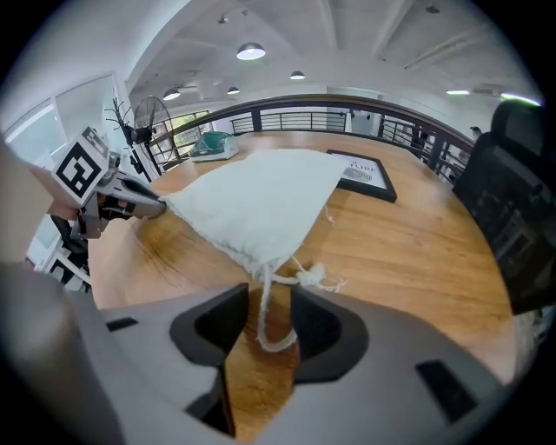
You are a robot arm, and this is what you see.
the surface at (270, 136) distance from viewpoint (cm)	63.3
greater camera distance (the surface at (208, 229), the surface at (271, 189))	surface at (271, 189)
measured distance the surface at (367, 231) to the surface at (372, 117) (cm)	717.8
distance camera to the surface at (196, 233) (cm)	16.4
